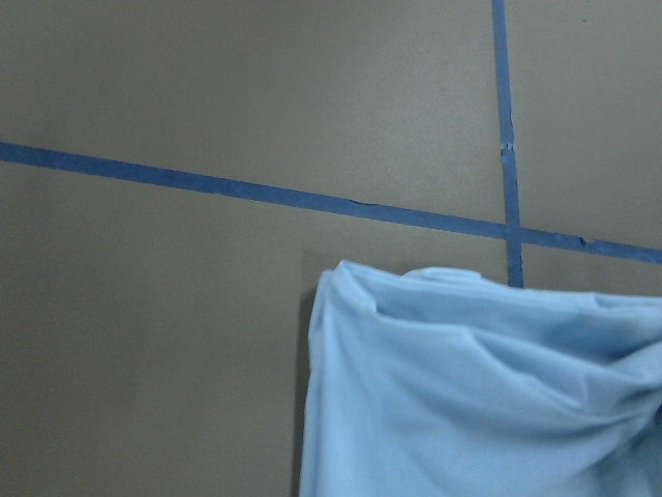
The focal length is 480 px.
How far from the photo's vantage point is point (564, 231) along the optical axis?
305 mm

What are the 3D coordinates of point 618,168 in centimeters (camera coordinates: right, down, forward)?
(19.7, -5.7, 33.1)

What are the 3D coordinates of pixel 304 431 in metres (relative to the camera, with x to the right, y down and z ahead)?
(-0.013, 0.087, 0.233)

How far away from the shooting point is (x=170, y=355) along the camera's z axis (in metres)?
0.233

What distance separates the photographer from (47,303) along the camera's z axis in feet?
0.750

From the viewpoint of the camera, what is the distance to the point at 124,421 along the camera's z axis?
0.221 m

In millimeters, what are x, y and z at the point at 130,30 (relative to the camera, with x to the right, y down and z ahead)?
(-119, -131, 284)

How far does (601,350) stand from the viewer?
28.3cm

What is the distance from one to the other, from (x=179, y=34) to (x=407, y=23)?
0.498 ft

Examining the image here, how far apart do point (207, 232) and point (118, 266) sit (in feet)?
0.154

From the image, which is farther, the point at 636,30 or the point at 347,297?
the point at 636,30

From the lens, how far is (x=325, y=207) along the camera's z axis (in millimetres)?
275

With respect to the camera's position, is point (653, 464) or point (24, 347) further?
point (653, 464)

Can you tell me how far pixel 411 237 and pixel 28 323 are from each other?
20.1 cm

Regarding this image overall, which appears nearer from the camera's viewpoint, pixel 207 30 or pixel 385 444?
pixel 385 444

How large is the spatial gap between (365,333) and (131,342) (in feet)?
0.373

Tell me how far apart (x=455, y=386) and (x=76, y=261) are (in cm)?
20.0

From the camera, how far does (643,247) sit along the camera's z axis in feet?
1.028

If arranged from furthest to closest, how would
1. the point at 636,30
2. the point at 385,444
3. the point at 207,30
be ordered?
the point at 636,30
the point at 207,30
the point at 385,444

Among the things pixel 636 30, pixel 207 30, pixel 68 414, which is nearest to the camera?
pixel 68 414

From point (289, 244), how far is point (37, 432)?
14.5 cm

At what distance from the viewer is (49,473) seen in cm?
20.8

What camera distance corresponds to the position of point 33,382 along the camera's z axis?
218mm
